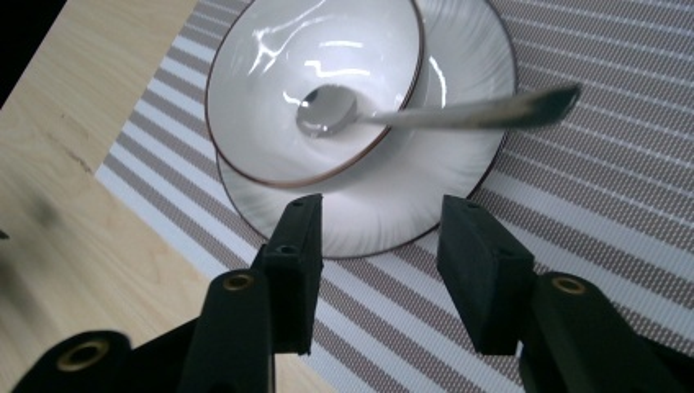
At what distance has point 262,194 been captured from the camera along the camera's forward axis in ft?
0.744

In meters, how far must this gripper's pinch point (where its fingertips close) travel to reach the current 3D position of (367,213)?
0.094

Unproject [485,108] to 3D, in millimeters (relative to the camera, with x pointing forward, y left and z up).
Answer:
(95, -37, 23)

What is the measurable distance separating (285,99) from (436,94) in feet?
0.291

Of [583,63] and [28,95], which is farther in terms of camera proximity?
[28,95]

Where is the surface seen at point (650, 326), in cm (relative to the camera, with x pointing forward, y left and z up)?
(15.4, -13.3, -5.7)

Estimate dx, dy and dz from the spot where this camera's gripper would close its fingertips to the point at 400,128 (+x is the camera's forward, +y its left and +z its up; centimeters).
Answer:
(2.8, -1.2, 3.3)

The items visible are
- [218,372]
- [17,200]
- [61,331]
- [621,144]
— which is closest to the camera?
[218,372]

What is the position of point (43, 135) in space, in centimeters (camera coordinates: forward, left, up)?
(37.2, 32.0, 6.5)

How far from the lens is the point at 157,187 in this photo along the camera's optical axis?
0.289 m

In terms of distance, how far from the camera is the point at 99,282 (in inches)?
11.43

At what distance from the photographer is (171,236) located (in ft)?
0.892

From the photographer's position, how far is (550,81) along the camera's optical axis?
194 mm

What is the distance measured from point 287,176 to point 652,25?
0.667 feet

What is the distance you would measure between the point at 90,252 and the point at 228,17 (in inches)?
9.22

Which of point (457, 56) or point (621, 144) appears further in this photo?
point (457, 56)

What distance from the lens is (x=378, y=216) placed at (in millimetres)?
202

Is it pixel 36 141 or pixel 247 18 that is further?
pixel 36 141

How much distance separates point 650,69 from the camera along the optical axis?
0.582 feet

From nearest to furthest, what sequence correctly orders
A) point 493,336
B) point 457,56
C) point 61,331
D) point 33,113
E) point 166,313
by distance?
point 493,336
point 457,56
point 166,313
point 61,331
point 33,113

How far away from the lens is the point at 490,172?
19.5 centimetres

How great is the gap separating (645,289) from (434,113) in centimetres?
13.3

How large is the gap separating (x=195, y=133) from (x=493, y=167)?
22.6 cm

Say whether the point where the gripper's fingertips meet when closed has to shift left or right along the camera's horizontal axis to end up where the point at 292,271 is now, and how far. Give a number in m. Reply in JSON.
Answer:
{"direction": "left", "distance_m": 0.020}

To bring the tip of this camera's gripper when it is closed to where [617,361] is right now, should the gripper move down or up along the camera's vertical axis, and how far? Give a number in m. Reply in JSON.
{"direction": "down", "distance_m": 0.017}

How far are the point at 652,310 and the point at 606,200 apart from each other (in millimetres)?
51

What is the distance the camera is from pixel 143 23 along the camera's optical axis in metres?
0.351
